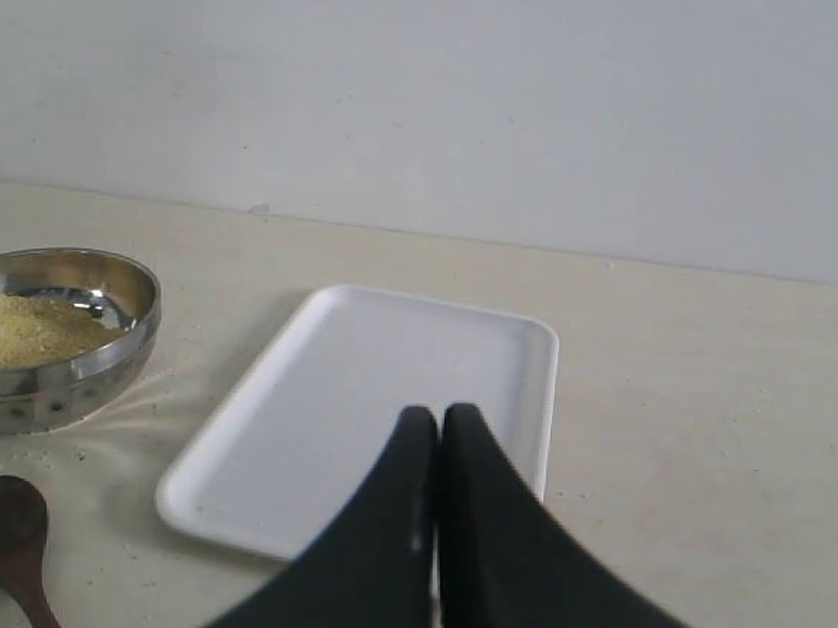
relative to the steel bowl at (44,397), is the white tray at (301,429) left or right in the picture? right
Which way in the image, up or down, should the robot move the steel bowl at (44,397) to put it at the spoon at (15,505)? down
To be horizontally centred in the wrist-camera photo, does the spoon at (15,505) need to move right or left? right
